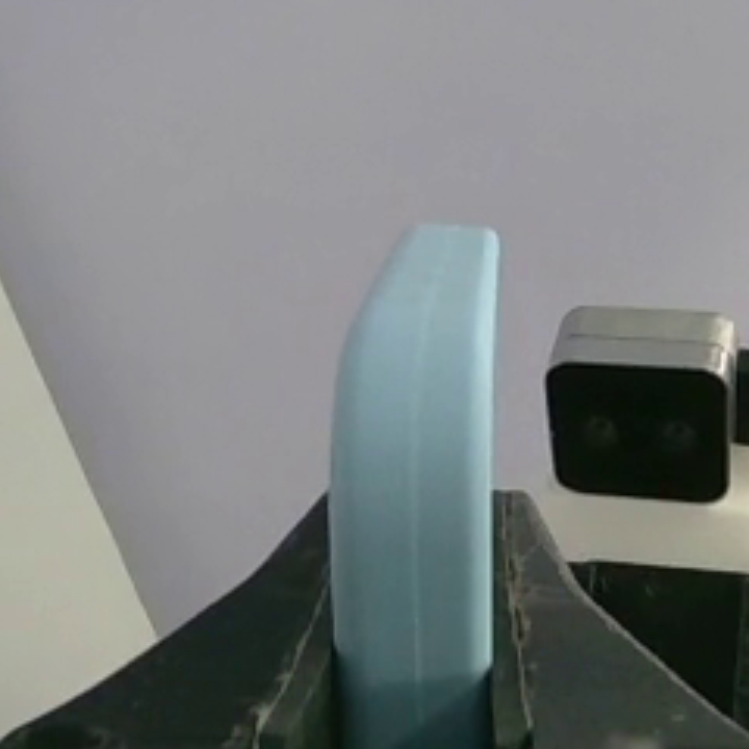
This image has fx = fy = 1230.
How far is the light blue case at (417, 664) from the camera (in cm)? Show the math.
Actual size: about 1.1 cm
Opposite edges: (340, 664), (489, 665)
Size in pixels = sqrt((489 - 340)^2 + (665 - 664)^2) = 149 px
Distance from the camera = focal length * actual size / size in pixels = 1230 * 1.1 / 149 = 9.1 cm
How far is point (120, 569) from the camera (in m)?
0.849
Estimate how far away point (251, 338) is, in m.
0.894
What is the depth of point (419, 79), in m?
0.880
